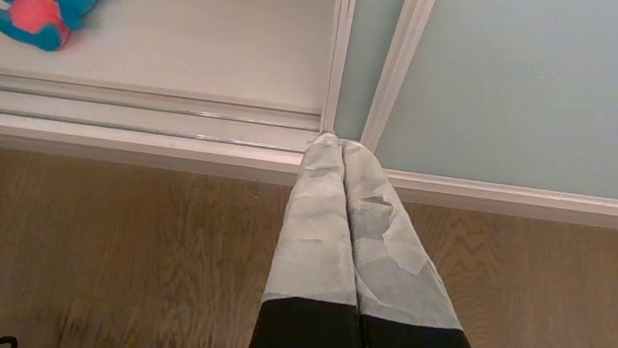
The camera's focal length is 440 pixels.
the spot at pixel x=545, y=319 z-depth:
70.8cm.
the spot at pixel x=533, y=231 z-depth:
76.2cm.
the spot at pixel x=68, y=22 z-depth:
71.6cm.
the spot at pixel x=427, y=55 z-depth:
44.1cm.
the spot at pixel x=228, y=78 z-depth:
73.8cm.
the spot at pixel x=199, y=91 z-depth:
72.6cm.
